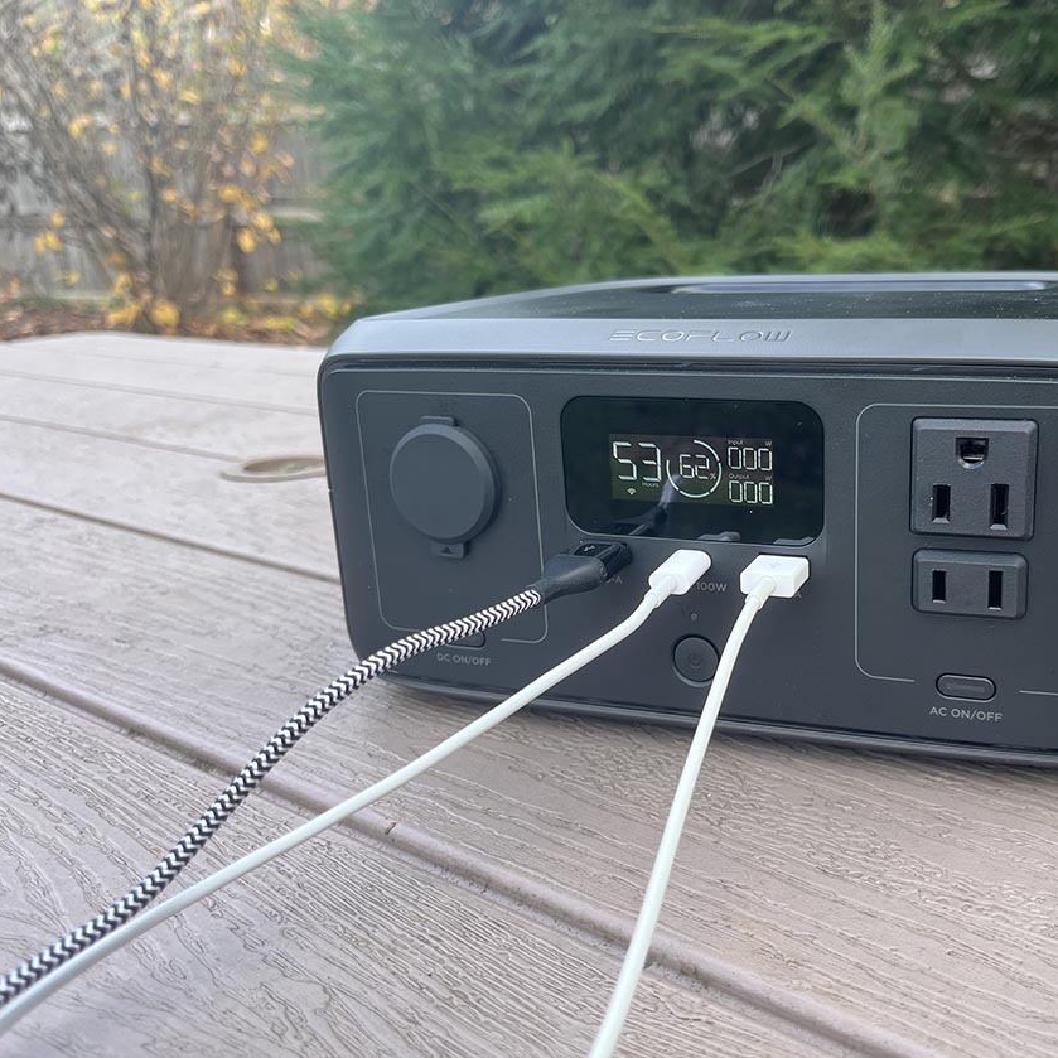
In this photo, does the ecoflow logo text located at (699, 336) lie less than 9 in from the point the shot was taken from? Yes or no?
no
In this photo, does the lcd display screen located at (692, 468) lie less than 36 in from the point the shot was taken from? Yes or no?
yes
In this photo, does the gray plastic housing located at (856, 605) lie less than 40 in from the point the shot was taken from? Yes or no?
yes
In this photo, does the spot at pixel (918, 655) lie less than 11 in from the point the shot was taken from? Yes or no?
no
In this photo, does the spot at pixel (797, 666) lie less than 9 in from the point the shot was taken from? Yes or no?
no
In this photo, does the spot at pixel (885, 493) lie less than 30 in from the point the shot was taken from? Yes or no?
yes
